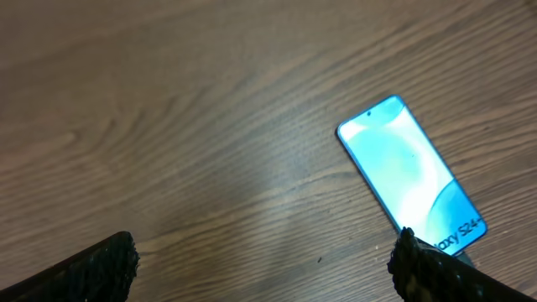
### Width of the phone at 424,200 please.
0.074 m.

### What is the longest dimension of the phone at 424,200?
0.155 m.

